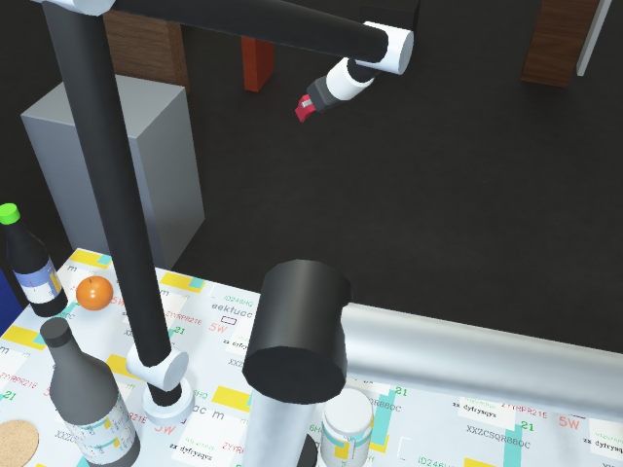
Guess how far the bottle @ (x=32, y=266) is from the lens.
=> roughly 93 cm
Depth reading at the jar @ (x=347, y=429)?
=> roughly 74 cm
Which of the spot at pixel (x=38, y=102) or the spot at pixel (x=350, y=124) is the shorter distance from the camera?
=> the spot at pixel (x=38, y=102)
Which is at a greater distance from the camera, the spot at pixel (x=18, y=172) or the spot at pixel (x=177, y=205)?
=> the spot at pixel (x=18, y=172)
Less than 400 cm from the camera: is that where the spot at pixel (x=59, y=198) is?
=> yes
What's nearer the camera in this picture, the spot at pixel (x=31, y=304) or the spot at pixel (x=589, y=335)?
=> the spot at pixel (x=31, y=304)
